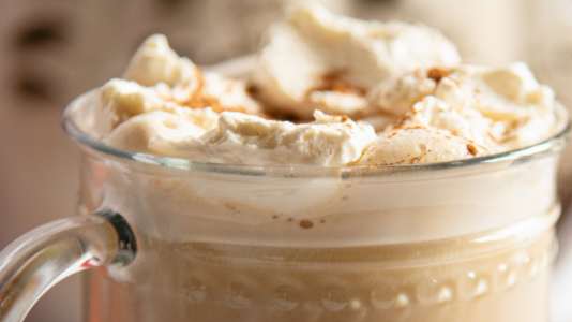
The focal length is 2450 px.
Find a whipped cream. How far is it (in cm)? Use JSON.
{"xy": [326, 101], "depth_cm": 43.9}
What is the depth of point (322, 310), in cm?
41.7
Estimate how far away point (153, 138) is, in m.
0.417
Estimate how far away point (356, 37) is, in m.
0.454
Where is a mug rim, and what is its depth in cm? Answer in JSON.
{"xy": [303, 172], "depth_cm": 40.5}
